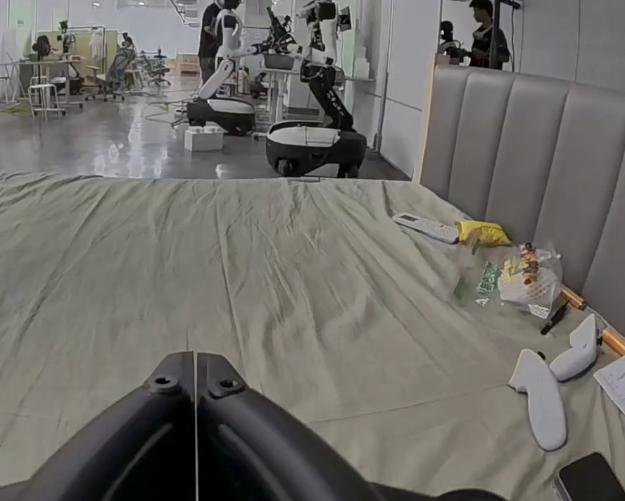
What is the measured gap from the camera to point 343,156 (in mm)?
2762

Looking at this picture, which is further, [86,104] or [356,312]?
[86,104]

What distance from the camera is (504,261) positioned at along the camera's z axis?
73.1 cm

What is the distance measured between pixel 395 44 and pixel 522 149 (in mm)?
2807

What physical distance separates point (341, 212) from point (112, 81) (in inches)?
247.65

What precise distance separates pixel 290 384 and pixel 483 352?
267 millimetres

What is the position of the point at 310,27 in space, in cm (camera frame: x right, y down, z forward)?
(5.6, -152.2, 250.6)

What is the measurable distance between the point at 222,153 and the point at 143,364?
3.163 meters

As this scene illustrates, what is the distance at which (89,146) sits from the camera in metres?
3.221

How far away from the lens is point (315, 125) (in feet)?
9.279

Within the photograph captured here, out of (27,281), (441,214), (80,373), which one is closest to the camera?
(80,373)

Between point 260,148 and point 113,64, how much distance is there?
399.7 centimetres

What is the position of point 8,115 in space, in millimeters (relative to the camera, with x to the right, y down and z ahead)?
(-4185, -1821, 4185)

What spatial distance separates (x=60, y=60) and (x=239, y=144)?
3647 mm

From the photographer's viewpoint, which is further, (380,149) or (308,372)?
(380,149)

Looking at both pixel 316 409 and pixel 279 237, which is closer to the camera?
pixel 316 409

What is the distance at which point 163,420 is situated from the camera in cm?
7.8

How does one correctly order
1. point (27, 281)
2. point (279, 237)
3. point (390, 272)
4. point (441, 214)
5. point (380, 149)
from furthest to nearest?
point (380, 149) → point (441, 214) → point (279, 237) → point (390, 272) → point (27, 281)

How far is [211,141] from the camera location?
10.868ft

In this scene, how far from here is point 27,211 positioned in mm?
666

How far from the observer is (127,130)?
3.953 m

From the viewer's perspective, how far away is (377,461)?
34.9cm

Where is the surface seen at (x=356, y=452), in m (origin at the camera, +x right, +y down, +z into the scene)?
(0.050, 0.188, 0.355)
